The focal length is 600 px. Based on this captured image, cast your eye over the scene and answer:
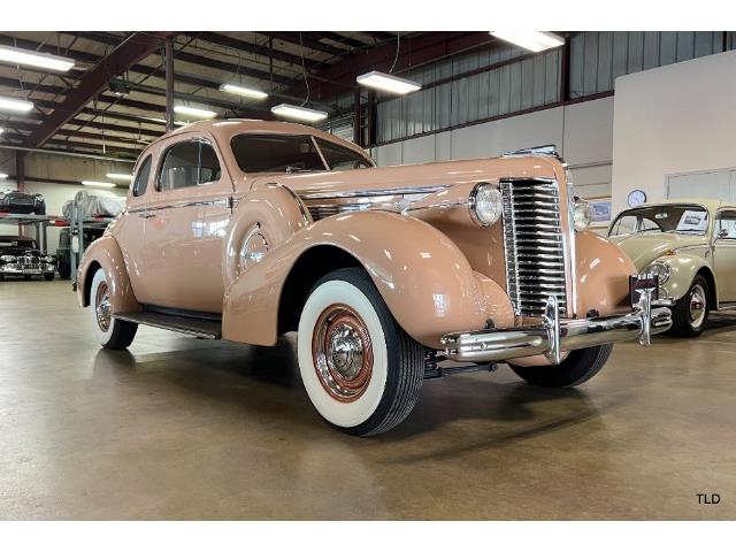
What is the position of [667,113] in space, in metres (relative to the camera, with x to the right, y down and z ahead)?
(5.20, -2.82, 10.41)

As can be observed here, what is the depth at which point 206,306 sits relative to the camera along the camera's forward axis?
4223mm

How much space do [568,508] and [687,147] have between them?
9.89 metres

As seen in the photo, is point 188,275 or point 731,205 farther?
point 731,205

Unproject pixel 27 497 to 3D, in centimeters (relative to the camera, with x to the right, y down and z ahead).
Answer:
(-118, 77, 208)

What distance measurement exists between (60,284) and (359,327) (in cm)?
1636

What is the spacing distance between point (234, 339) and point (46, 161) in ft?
86.7

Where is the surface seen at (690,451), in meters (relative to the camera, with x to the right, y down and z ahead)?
(1.42, 0.77, 2.63)

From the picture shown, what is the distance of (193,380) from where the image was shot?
4.04m

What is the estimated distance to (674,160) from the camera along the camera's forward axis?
33.9 ft

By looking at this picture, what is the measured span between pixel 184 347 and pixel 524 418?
342cm

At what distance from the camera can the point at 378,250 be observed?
101 inches

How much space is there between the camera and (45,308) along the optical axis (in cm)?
938

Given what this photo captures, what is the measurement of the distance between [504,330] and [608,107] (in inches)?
458

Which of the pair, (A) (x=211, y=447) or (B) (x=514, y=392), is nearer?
(A) (x=211, y=447)

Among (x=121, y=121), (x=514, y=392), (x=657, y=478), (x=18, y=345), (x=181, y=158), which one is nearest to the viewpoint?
(x=657, y=478)

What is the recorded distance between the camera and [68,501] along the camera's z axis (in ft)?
6.69

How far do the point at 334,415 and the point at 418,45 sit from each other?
12730mm

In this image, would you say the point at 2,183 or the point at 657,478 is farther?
the point at 2,183

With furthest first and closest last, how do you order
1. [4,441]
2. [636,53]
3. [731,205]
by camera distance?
1. [636,53]
2. [731,205]
3. [4,441]

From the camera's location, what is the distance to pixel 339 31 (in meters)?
13.8

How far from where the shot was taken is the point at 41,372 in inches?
168

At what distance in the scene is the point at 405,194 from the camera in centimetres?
316
